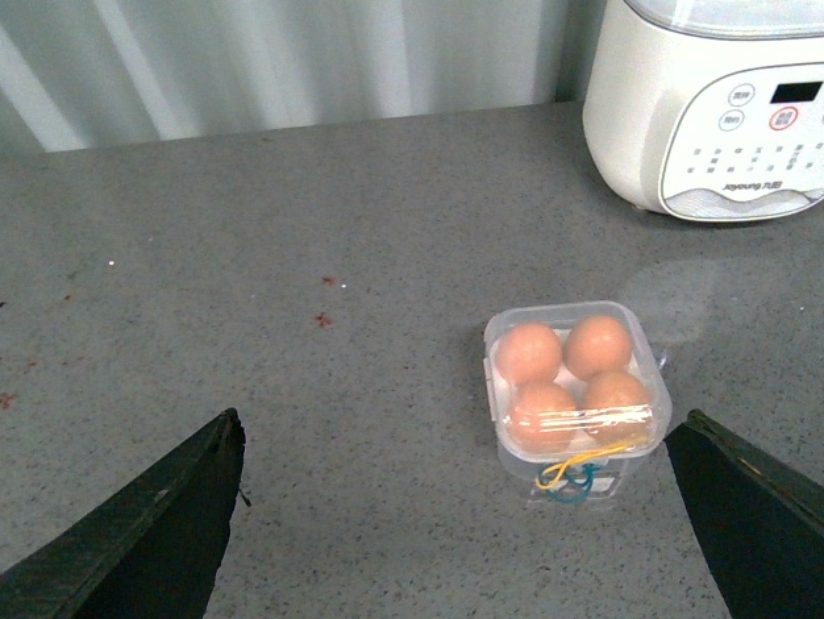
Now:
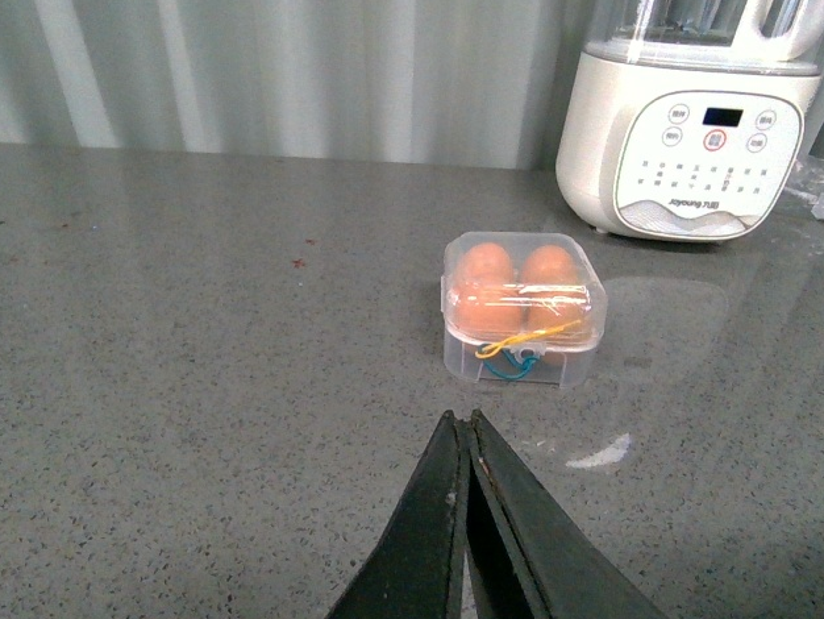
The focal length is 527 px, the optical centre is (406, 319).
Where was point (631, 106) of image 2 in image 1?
[681, 88]
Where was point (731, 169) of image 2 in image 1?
[800, 146]
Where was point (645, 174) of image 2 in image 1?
[697, 162]
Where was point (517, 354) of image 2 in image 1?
[579, 469]
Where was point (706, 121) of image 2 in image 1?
[774, 100]
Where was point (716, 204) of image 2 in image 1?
[779, 184]
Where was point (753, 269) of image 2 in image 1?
[813, 243]
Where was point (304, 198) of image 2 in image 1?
[307, 202]
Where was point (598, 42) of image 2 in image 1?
out of view
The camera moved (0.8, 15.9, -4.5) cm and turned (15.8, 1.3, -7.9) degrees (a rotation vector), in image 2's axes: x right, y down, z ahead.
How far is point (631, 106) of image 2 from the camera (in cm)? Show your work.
Match in image 1: (681, 88)
Lens distortion: small
With the camera's turn undone = (681, 88) rotated by (-15.8, -1.3, 7.9) degrees = (666, 282)
Parallax in y = 282 - 106 = 176 px
Pixels from centre = 282 - 319 = -37 px
Depth = (focal length * move down - pixels from centre * move ahead) / parallax = (527 * 15.9 - (-37) * (-4.5)) / 176 = (8379.3 - 166.5) / 176 = 8212.8 / 176 = 46.7 cm
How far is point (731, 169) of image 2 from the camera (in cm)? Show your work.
Match in image 1: (800, 146)
Lens distortion: small
With the camera's turn undone = (800, 146) rotated by (-15.8, -1.3, 7.9) degrees = (777, 349)
Parallax in y = 349 - 169 = 180 px
Pixels from centre = 349 - 319 = 30 px
Depth = (focal length * move down - pixels from centre * move ahead) / parallax = (527 * 15.9 - 30 * (-4.5)) / 180 = (8379.3 - (-135)) / 180 = 8514.3 / 180 = 47.3 cm
